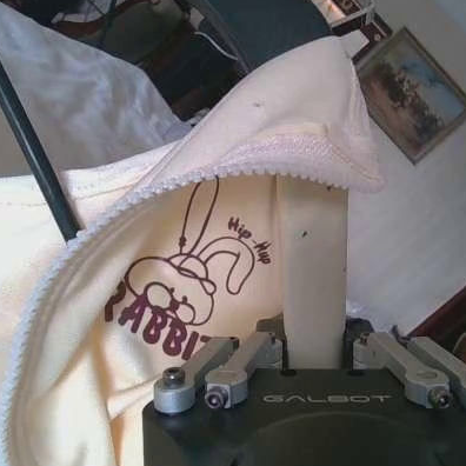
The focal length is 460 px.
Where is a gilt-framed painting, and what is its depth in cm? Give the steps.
Position in the image: (418, 105)
Endpoints: (370, 53), (445, 135)
Size in pixels = sqrt((445 - 370)**2 + (135 - 53)**2) = 111 px
Actual size ~ 82.3 cm
Distance from the camera = focal length * actual size / size in pixels = 460 * 82.3 / 111 = 341.1 cm
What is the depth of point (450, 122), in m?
3.388
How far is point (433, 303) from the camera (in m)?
3.556
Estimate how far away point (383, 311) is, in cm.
359.8
